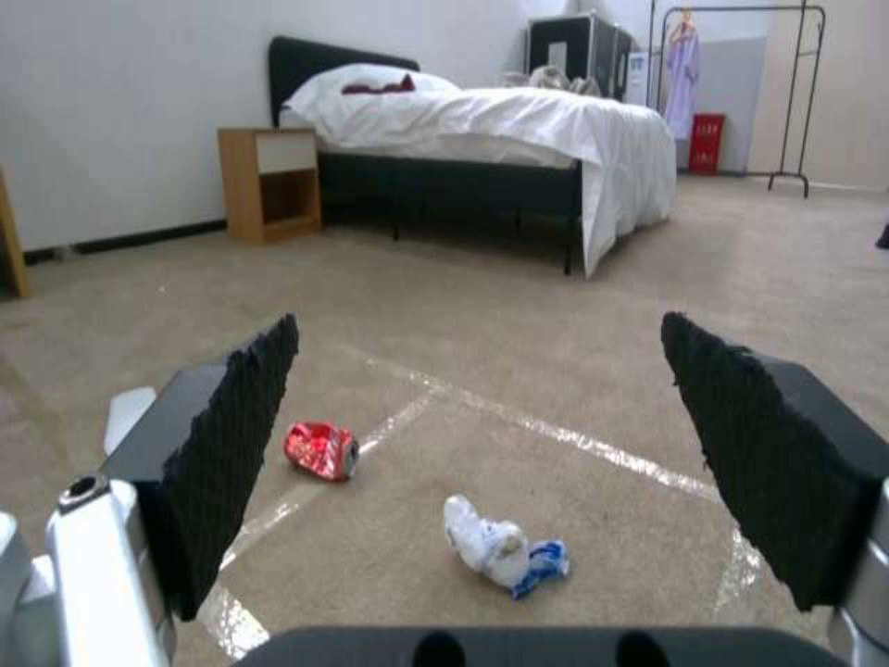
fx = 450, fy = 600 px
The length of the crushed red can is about 142 mm.
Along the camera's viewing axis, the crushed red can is 823 mm out.
